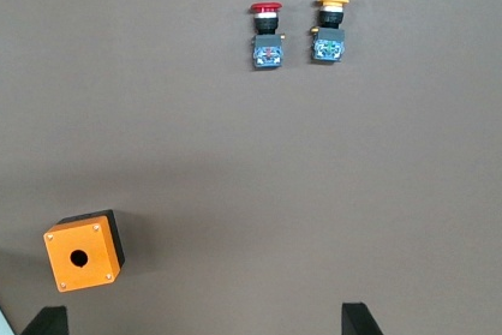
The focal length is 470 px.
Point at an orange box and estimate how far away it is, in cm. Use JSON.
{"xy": [84, 250], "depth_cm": 56.7}
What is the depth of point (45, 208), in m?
0.624
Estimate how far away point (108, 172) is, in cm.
61.7
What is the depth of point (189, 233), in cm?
63.1
